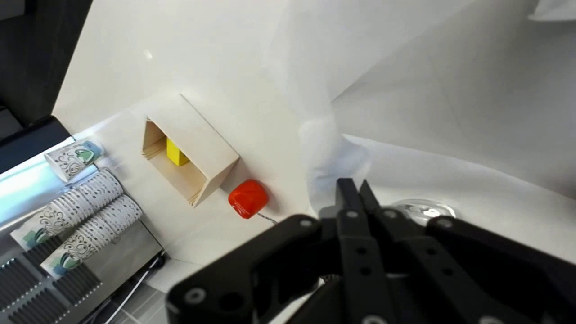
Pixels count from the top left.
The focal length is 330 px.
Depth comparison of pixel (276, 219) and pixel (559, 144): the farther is pixel (276, 219).
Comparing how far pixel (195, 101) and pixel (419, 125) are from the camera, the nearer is pixel (419, 125).
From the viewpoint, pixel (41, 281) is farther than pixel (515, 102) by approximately 69.6 cm.
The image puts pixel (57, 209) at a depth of 89.8 cm.
